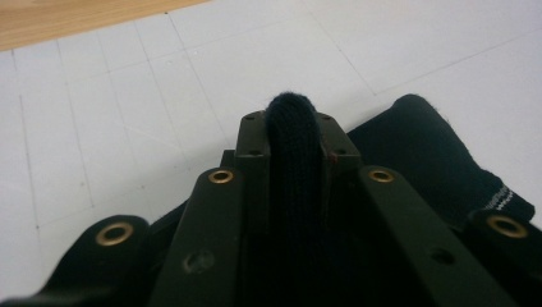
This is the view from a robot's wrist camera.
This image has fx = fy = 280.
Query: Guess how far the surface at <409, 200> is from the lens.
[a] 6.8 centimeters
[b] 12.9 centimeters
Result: a
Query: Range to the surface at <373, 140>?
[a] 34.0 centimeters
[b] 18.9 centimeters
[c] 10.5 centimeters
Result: b
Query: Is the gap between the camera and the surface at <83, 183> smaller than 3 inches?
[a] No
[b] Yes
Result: a
